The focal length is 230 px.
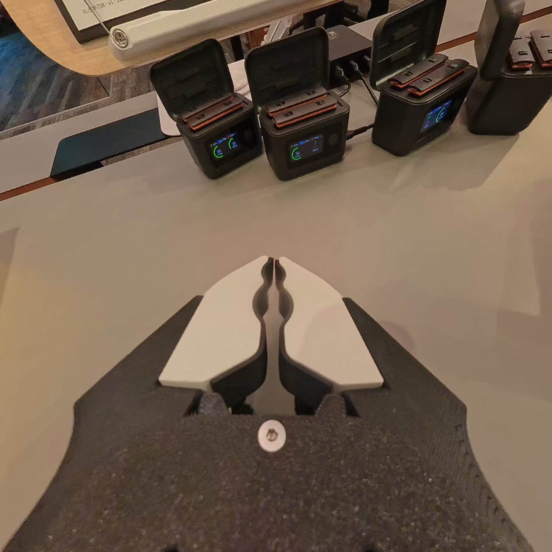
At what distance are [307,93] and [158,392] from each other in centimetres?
25.6

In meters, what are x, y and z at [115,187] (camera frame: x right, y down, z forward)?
(-0.194, -0.106, 0.279)

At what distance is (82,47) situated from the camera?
207mm

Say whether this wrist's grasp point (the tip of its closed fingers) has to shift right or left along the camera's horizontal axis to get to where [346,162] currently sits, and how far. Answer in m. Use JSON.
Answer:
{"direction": "right", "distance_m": 0.075}

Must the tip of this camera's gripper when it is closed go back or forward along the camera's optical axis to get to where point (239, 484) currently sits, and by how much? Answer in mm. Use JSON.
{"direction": "back", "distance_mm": 101}

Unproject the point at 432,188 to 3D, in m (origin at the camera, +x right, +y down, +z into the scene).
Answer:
(0.141, -0.079, 0.209)

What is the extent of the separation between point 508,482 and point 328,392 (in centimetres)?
13.1

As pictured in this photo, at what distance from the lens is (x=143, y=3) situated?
0.20 m

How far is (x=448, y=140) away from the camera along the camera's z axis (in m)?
0.23

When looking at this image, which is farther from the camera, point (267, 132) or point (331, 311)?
point (267, 132)

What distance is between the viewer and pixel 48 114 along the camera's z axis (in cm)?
212.1

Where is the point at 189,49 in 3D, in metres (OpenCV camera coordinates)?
(-0.079, -0.208, 0.213)

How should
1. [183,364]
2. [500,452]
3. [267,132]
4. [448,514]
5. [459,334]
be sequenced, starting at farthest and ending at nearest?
[267,132]
[459,334]
[500,452]
[183,364]
[448,514]

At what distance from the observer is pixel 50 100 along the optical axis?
2289 mm

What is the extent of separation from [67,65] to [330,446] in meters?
0.35

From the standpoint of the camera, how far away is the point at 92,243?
0.24 meters

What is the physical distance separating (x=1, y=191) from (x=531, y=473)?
1.873 ft

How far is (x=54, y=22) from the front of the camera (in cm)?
19.6

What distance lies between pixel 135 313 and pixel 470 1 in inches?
26.67

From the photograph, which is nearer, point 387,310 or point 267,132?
point 387,310

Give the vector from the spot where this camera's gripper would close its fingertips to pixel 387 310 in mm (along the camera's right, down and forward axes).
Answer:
(79, 34, 19)

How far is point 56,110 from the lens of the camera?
213.8 cm

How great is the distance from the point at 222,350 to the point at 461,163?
0.27 metres

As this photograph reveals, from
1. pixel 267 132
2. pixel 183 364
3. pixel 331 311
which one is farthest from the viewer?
pixel 267 132

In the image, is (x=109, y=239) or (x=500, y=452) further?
(x=109, y=239)

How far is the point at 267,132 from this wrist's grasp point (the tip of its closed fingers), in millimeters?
133

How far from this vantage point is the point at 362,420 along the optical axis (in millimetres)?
56
